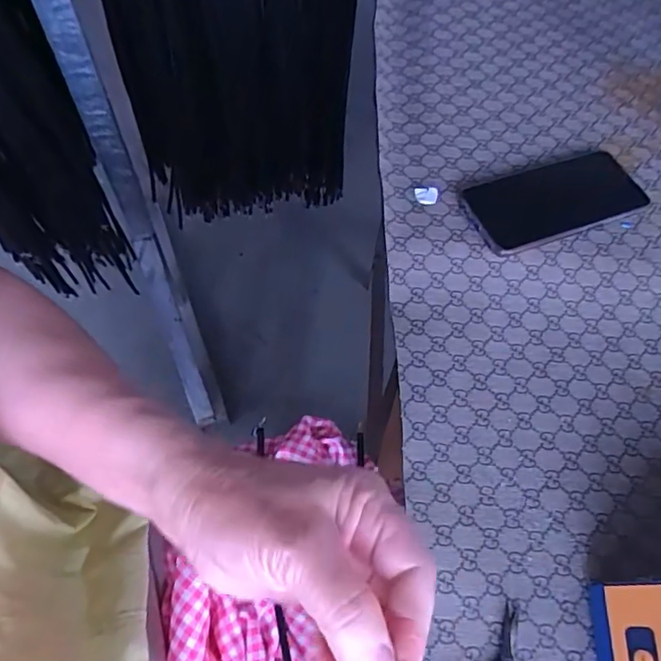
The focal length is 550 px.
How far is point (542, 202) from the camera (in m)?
0.473
